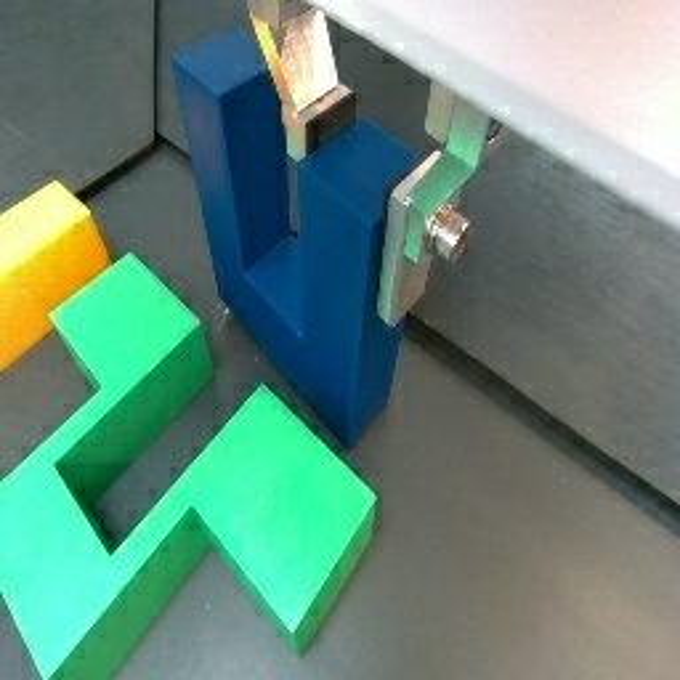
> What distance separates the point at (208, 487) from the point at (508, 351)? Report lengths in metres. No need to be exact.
Approximately 0.14 m.
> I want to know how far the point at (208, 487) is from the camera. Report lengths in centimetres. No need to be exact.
It's 15 cm away.
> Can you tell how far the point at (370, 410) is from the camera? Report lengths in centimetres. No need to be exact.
I'd estimate 20 cm.
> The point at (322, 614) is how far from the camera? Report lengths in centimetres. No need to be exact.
I'd say 15 cm.
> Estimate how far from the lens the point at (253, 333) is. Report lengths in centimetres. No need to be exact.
Close to 22 cm.
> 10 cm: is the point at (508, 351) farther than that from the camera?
yes
